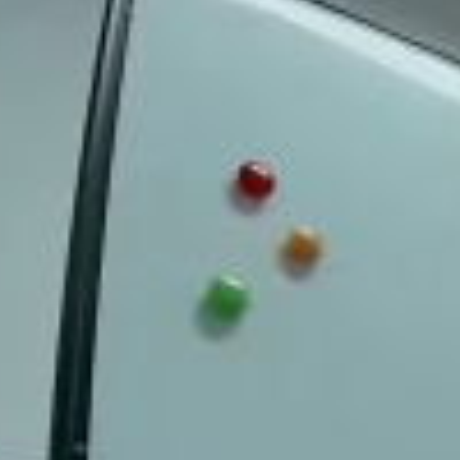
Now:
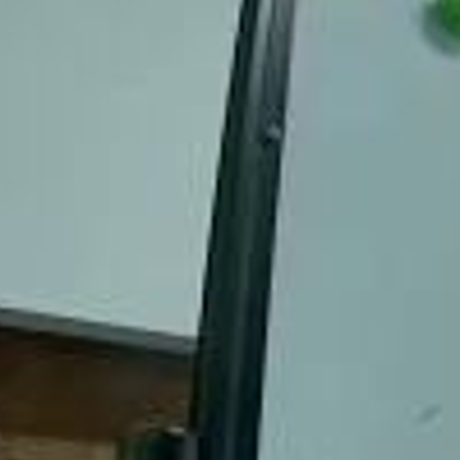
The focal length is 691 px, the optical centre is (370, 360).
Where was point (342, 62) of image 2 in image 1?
[130, 375]
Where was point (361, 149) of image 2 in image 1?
[145, 443]
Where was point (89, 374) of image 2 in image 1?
out of view
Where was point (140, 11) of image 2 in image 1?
[46, 172]
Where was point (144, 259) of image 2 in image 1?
hidden
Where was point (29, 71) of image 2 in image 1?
out of view
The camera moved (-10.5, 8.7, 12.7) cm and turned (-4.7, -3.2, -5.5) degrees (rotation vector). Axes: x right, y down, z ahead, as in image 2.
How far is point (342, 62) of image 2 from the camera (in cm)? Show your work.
Match in image 1: (130, 375)
Lens distortion: too large to triangulate
Depth by eye ≈ 27.2 cm
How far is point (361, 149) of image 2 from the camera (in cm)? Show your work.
Match in image 1: (145, 443)
Lens distortion: too large to triangulate
Depth by eye ≈ 26.4 cm
